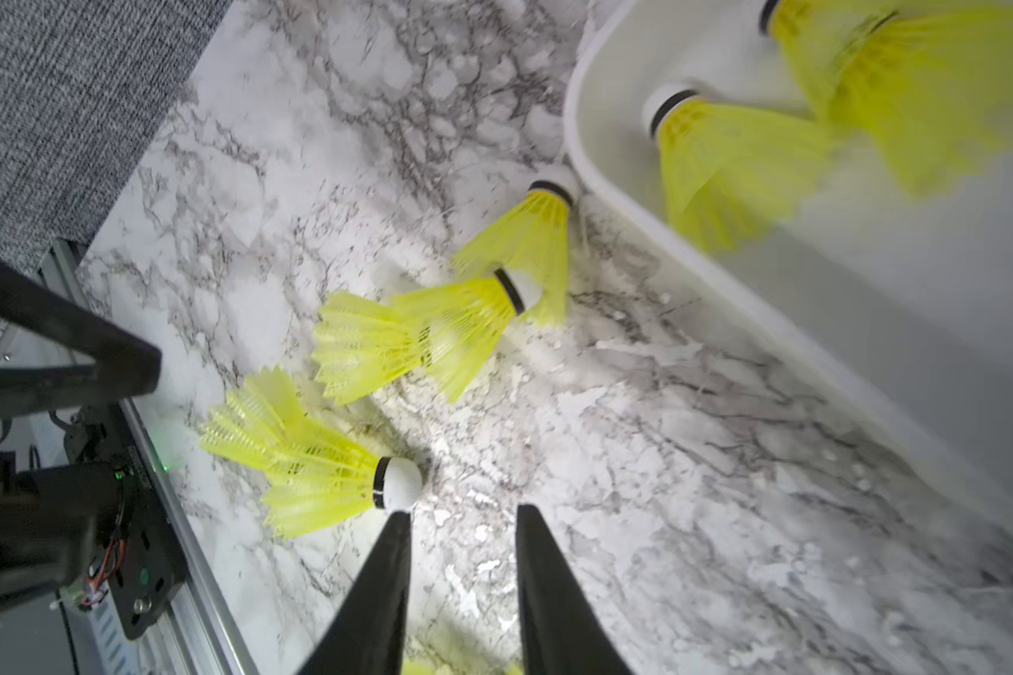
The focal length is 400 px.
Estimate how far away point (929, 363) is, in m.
0.159
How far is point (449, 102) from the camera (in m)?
0.278
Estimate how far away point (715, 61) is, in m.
0.210
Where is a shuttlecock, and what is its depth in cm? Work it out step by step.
Location: (327, 477)
Endpoints: (217, 407), (363, 512)
Size in pixels = sqrt((363 - 217)^2 + (512 - 407)^2) = 180 px
Real size: about 10.6 cm
Distance = focal length * real size / size in pixels = 400 * 10.6 / 180 = 23.6 cm
